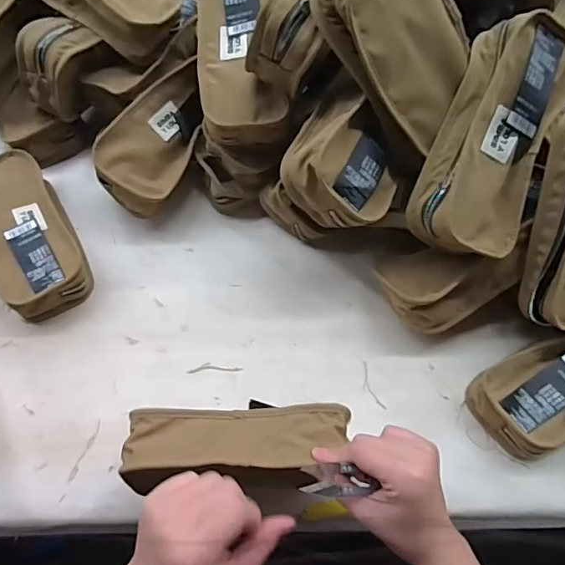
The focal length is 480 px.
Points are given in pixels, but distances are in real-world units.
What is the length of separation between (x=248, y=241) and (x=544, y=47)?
12.45 inches

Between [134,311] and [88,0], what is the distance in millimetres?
330

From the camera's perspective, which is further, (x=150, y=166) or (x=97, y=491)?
(x=150, y=166)

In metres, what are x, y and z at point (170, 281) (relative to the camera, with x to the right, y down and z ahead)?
(-0.126, 0.000, 0.525)

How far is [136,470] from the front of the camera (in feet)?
1.171

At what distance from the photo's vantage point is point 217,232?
0.557 metres

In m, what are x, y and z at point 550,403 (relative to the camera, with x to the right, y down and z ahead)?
(0.232, 0.108, 0.427)

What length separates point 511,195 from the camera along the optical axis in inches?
17.23

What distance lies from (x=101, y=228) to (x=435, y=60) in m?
0.383

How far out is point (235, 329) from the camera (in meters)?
0.506

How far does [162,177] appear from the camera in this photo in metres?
0.519

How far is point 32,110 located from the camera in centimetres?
56.5

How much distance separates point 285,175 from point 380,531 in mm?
294

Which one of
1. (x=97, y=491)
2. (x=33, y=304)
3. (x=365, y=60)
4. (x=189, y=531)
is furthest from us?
(x=33, y=304)

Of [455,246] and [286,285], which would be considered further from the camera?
[286,285]

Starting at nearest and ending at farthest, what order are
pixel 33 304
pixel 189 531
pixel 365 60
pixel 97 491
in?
1. pixel 189 531
2. pixel 365 60
3. pixel 97 491
4. pixel 33 304

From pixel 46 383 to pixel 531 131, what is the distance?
1.661ft

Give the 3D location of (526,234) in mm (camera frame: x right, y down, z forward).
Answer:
(219, -41, 456)

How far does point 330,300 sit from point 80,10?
0.419 meters

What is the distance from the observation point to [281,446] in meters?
0.362

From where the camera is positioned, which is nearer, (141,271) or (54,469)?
(54,469)

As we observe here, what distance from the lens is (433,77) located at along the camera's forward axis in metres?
0.422

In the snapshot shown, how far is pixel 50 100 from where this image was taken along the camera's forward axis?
533mm
